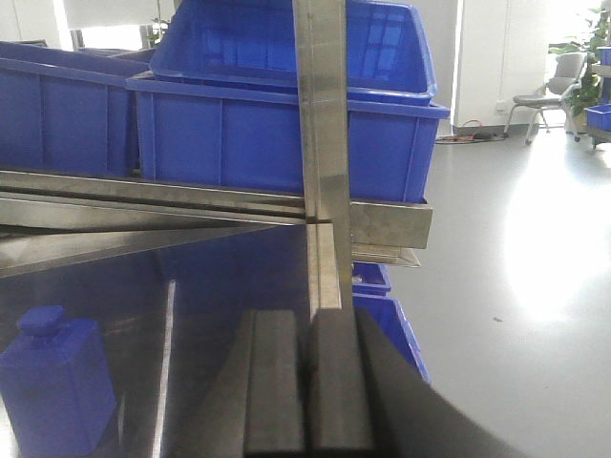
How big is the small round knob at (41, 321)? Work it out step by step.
Actual size ≈ 1.9 cm
Edge pixels: (41, 306), (41, 336)
Apparent size = 336 - 306 = 30 px
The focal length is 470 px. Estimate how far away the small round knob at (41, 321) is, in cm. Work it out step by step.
Distance from the camera = focal length × actual size / apparent size = 470 × 1.9 / 30 = 29.8 cm
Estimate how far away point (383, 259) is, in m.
0.736
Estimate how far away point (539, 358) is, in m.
1.434
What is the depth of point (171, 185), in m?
0.692
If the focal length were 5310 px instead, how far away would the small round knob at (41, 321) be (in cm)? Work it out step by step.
Distance from the camera = focal length × actual size / apparent size = 5310 × 1.9 / 30 = 336.3 cm
